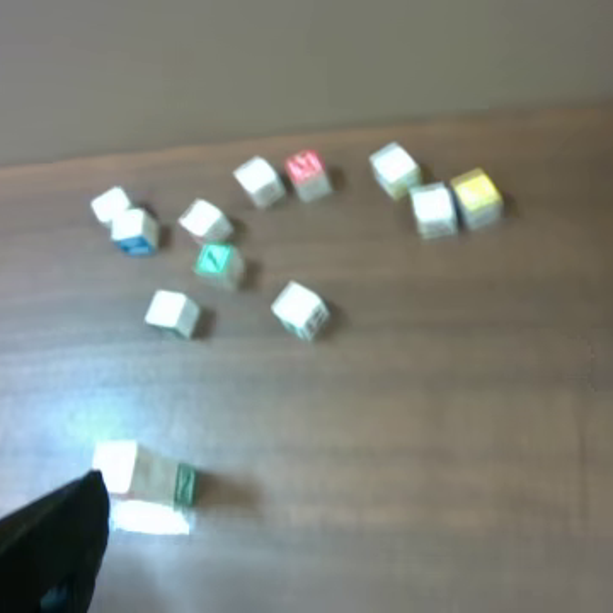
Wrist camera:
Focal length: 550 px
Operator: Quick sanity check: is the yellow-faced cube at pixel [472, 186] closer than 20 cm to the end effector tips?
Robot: no
